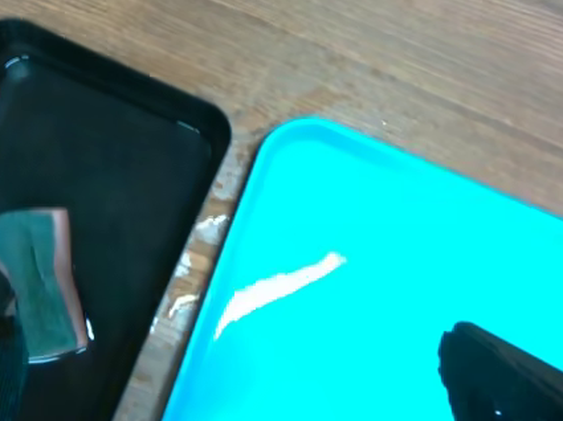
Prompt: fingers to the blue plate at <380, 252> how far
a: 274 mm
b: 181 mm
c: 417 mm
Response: a

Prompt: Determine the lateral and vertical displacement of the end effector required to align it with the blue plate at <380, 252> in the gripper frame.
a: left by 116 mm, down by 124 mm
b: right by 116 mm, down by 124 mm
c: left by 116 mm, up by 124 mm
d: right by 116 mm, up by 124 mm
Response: b

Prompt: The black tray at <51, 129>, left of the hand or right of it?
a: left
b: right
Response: a

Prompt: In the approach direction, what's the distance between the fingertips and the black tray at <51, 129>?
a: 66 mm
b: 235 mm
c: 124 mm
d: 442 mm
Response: b

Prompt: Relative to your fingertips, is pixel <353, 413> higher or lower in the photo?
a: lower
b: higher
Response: a

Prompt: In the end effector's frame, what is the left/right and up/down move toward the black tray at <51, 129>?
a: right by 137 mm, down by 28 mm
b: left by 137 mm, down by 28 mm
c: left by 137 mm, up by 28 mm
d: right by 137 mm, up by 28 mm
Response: b

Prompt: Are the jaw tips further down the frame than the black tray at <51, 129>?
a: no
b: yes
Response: b

